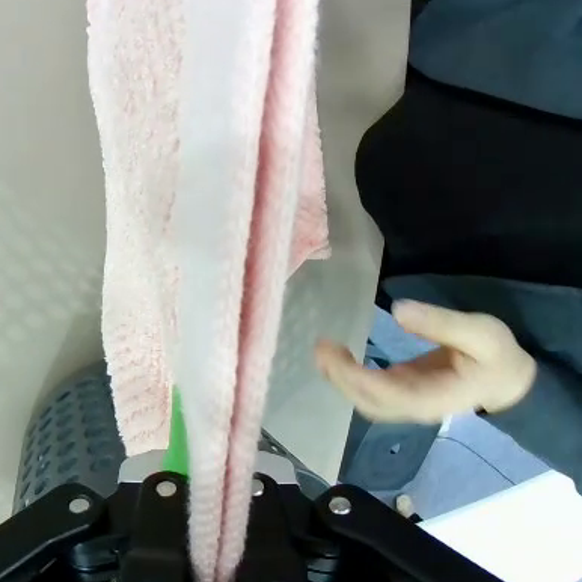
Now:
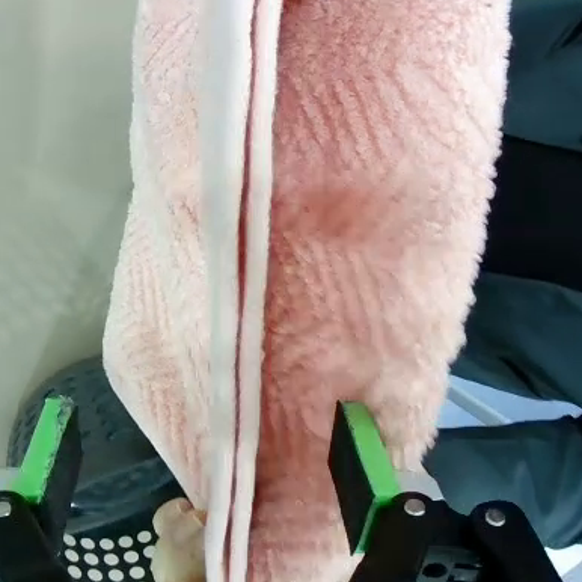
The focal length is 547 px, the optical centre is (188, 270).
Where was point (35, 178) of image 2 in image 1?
[53, 169]
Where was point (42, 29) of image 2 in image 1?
[63, 11]
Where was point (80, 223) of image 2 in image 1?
[100, 217]
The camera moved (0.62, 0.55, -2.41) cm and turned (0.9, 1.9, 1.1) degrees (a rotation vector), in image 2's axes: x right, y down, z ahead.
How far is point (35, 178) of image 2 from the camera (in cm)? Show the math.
Match in image 1: (53, 169)
Lens distortion: small
Corrected for the turn = (53, 169) rotated by (-0.9, -1.9, -1.1) degrees = (32, 180)
Parallax in x = 32 − 35 = -3 px, too small to triangulate
Depth ≈ 43.2 cm
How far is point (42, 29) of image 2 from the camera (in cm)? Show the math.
Match in image 1: (63, 11)
Lens distortion: too large to triangulate
Depth ≈ 40.1 cm
